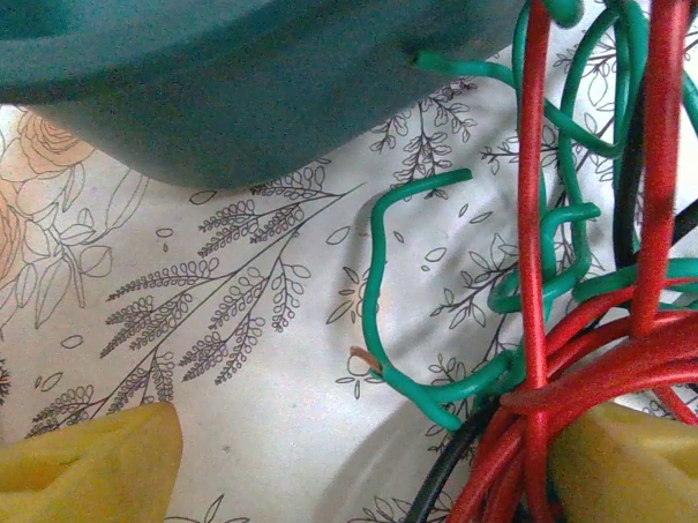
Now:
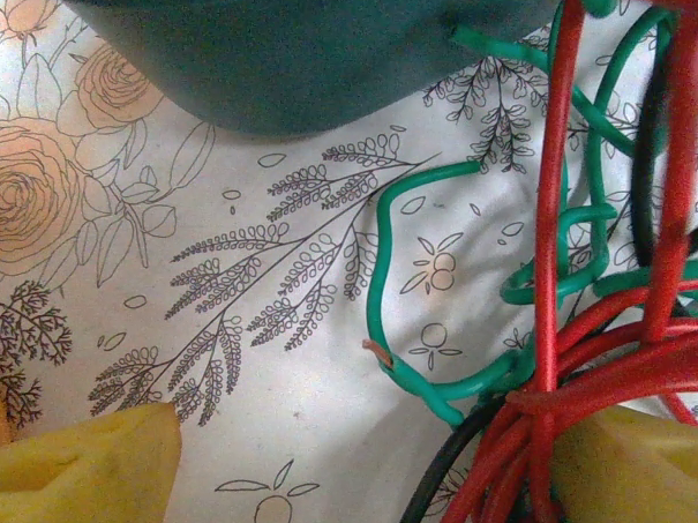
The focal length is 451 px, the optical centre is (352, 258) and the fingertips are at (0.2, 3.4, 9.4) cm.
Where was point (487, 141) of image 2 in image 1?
[409, 169]
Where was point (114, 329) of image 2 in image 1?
[51, 369]
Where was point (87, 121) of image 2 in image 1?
[28, 167]
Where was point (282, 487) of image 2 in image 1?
out of view
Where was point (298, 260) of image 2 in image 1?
[227, 294]
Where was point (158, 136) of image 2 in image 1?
[95, 179]
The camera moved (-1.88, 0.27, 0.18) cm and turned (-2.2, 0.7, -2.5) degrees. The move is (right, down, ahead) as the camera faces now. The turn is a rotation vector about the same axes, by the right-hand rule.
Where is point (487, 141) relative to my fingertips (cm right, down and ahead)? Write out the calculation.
In image 1: (409, 169)
Lens distortion: small
Without the rotation = (409, 169) rotated by (2.2, -0.7, 2.5) degrees = (408, 153)
Shift in x = 408 - 487 = -79 px
Pixels from centre = 408 - 352 = 56 px
Depth = (focal length * move right - pixels from centre * move ahead) / shift = (451 * (-1.88) - 56 * 0.18) / (-79) = (-847.88 - 10.08) / (-79) = -857.96 / (-79) = 10.9 cm
Right of the camera = (x - centre x) * depth / focal length = (487 - 352) * 10.9 / 451 = 3.3 cm
Down from the camera = (y - centre y) * depth / focal length = (141 - 258) * 10.9 / 451 = -2.8 cm
Offset = (right, down, depth) - fingertips = (3.3, -2.8, 10.9) - (0.2, 3.4, 9.4) = (3.1, -6.2, 1.5) cm
If I closed now, would that point be between the fingertips? no
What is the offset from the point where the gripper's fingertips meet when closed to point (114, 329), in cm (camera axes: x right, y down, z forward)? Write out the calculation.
In image 1: (51, 369)
Lens distortion: small
Without the rotation = (51, 369) rotated by (2.2, -0.7, 2.5) degrees = (41, 338)
Shift in x = 41 - 114 = -73 px
Pixels from centre = 41 - 352 = -311 px
Depth = (focal length * move right - pixels from centre * move ahead) / shift = (451 * (-1.88) - (-311) * 0.18) / (-73) = (-847.88 - (-55.98)) / (-73) = -791.9 / (-73) = 10.8 cm
Right of the camera = (x - centre x) * depth / focal length = (114 - 352) * 10.8 / 451 = -5.7 cm
Down from the camera = (y - centre y) * depth / focal length = (329 - 258) * 10.8 / 451 = 1.7 cm
Offset = (right, down, depth) - fingertips = (-5.7, 1.7, 10.8) - (0.2, 3.4, 9.4) = (-5.9, -1.7, 1.4) cm
If I closed now, would that point be between the fingertips? no
